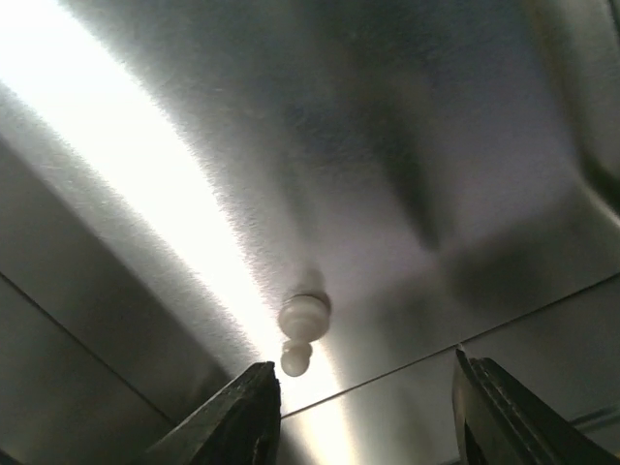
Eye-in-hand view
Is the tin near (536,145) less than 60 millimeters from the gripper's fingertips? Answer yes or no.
No

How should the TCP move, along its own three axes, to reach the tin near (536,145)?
Right by 43 millimeters; up by 46 millimeters; forward by 41 millimeters

